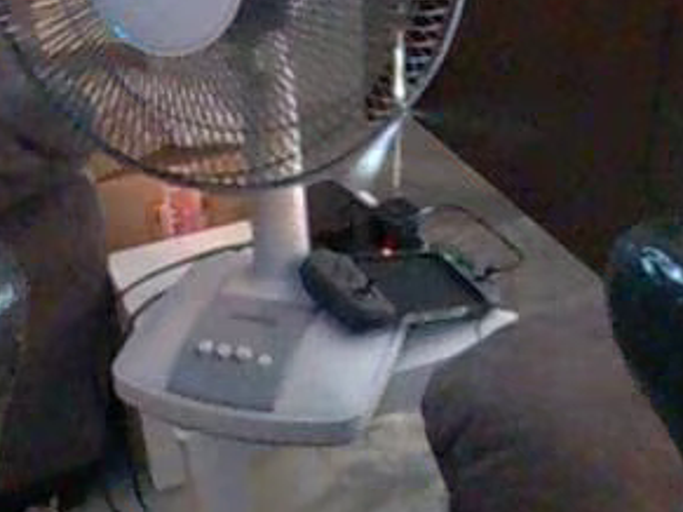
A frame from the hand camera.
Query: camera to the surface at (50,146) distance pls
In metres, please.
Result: about 0.897 metres
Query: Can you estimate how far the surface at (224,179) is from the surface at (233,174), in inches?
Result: about 0.3 inches
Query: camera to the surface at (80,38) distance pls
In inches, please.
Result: about 26.7 inches
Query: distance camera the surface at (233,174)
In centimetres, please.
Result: about 71.0 centimetres
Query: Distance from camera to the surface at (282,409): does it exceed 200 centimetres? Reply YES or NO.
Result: NO
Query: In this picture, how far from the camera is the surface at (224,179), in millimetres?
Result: about 710 millimetres
